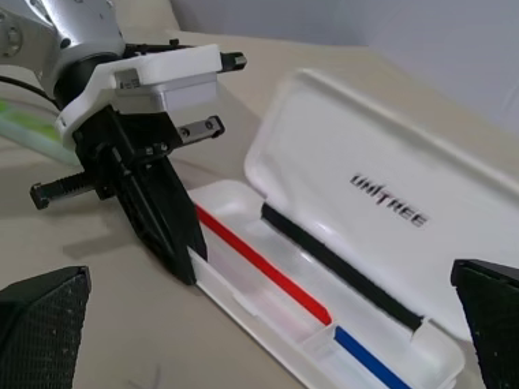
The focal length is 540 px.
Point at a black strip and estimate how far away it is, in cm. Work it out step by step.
Pixel: (339, 272)
Endpoints: (262, 209), (418, 326)
Span in the image = √((418 - 262)² + (326 - 209)²) = 195 px
Physical span ≈ 12.6 cm
Depth = focal length × physical span / span in the image = 540 × 12.6 / 195 = 34.9 cm
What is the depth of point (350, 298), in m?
0.325
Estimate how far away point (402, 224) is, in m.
0.327
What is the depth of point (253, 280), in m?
0.315
